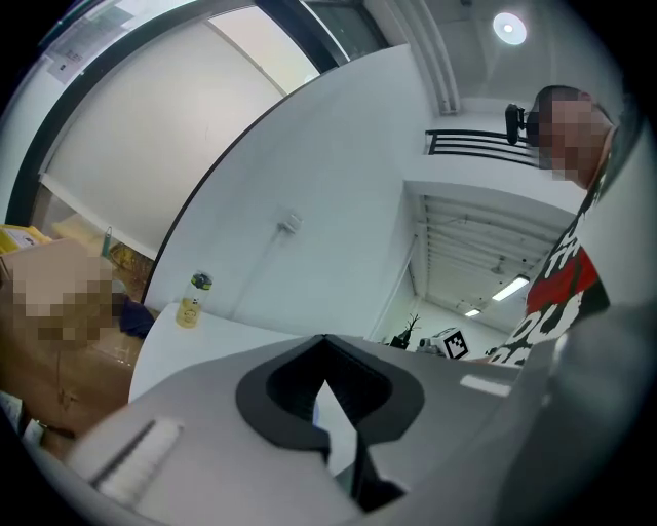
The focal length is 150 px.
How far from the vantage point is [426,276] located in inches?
136.16

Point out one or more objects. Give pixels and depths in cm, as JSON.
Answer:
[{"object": "bottle", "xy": [189, 301], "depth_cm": 34.6}]

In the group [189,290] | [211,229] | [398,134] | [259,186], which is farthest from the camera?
[398,134]

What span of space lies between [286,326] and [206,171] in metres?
0.83

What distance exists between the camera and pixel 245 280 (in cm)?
60.8

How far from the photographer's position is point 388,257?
162.5 centimetres

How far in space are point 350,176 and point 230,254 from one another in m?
0.77

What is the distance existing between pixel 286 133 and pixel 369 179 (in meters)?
0.65

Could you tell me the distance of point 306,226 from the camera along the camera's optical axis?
29.54 inches

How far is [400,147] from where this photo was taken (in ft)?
3.90

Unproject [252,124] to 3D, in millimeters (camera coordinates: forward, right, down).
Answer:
(418, -270, -494)

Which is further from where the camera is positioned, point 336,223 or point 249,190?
point 336,223

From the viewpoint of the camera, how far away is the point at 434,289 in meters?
4.00

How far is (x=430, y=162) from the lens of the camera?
1.27 meters

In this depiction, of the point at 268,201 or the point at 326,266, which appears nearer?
the point at 268,201

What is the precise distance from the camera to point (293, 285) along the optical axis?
0.80m

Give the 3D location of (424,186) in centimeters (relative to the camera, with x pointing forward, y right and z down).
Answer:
(130.8, 97.1, -75.1)

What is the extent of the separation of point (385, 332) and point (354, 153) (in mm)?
3545
